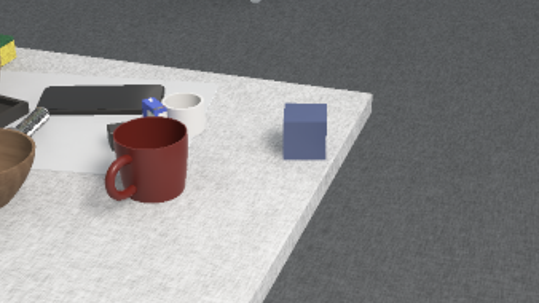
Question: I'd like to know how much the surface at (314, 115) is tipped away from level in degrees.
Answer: ~2°

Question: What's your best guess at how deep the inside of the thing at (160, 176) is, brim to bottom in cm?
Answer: ~5.7 centimeters

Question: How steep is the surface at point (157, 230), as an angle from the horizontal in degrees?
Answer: ~0°

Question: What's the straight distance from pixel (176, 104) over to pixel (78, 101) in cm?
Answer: ~13.1 centimeters

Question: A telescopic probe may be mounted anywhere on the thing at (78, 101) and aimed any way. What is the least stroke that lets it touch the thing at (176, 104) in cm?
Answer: ~2.8 centimeters

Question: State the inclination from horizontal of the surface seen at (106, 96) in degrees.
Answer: ~0°

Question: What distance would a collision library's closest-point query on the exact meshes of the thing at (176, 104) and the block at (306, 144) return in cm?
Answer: ~9.8 centimeters

